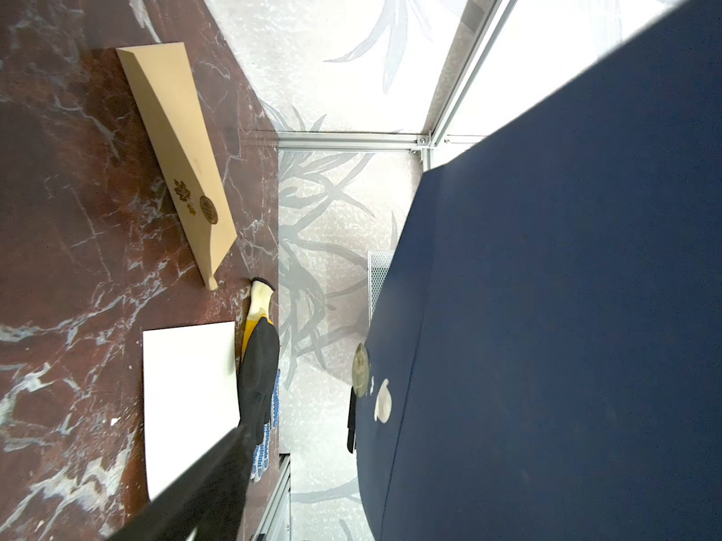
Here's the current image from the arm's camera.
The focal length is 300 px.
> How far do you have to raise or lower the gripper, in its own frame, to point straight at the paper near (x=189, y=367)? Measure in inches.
5.6 inches down.
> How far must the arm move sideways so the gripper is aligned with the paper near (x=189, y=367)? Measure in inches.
8.2 inches to the left.
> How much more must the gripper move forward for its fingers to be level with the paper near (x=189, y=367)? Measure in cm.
Approx. 17.9 centimetres.
